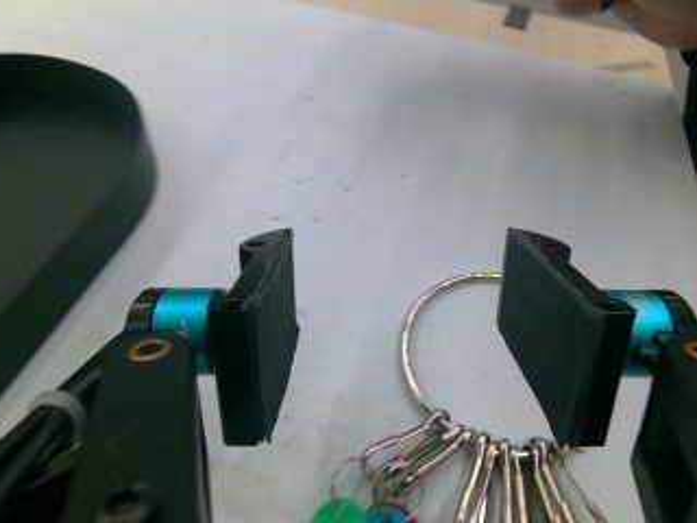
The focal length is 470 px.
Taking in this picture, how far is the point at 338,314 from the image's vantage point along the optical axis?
20.6 centimetres

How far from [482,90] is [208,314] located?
294 mm

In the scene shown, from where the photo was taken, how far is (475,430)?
179 millimetres

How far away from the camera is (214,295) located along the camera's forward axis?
83 mm

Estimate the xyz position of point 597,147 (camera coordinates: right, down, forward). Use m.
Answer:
(0.155, -0.071, 0.289)

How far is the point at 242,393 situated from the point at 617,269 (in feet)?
0.704

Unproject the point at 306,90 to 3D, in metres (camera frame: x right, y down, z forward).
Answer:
(-0.027, -0.111, 0.306)

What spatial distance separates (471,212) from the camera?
248 millimetres

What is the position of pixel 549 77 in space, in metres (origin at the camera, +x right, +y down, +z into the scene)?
(0.144, -0.132, 0.334)

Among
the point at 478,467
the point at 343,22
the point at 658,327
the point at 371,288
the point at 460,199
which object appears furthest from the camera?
the point at 343,22

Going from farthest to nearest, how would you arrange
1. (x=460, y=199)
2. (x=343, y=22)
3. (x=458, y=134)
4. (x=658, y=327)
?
1. (x=343, y=22)
2. (x=458, y=134)
3. (x=460, y=199)
4. (x=658, y=327)

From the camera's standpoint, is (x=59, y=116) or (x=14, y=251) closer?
(x=14, y=251)

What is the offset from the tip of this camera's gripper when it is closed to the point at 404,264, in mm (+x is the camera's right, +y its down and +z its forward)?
(15, -6, 111)

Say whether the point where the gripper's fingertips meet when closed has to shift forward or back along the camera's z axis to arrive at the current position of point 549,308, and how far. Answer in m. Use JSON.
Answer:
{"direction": "back", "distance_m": 0.025}

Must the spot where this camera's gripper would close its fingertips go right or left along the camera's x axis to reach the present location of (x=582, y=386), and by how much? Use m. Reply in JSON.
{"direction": "right", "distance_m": 0.027}

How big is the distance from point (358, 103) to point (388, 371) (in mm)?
182

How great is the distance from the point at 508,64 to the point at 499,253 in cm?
18.2

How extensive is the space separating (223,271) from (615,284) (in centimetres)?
18.6

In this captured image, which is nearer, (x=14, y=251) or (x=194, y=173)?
(x=14, y=251)

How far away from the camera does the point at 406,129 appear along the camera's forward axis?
0.944ft

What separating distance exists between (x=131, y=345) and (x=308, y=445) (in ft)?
0.382

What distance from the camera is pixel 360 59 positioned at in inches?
13.07

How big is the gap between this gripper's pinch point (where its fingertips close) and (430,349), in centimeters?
9.3

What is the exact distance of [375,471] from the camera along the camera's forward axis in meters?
0.168

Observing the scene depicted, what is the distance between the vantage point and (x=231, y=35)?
1.122 ft

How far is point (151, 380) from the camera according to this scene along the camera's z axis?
63 millimetres

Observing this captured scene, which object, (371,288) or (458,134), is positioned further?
(458,134)
